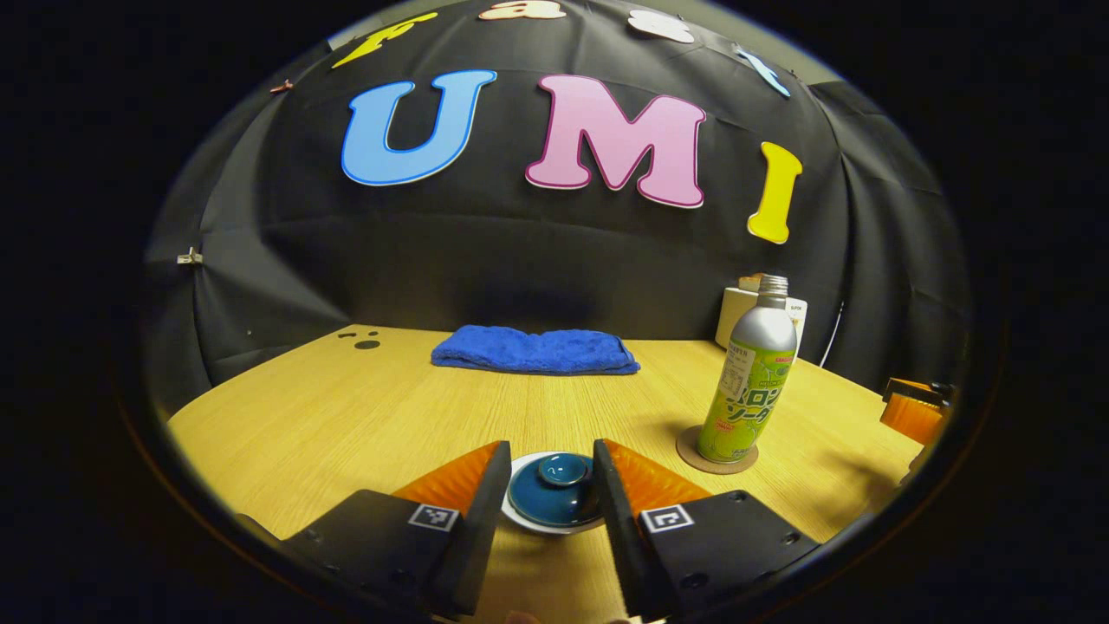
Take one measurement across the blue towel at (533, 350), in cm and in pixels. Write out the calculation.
Real span ≈ 33.2 cm
Edge pixels: (437, 347), (632, 355)
Span in pixels = √((632 − 437)² + (355 − 347)²) = 195 px
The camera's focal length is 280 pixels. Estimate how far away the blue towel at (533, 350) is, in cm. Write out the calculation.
Depth = focal length × real span / span in pixels = 280 × 33.2 / 195 = 47.7 cm
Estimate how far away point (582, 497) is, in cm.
11.3
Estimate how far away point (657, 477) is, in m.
0.093
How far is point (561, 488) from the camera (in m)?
0.118
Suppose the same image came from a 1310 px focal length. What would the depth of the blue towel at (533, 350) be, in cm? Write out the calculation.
Depth = focal length × real span / span in pixels = 1310 × 33.2 / 195 = 223.0 cm
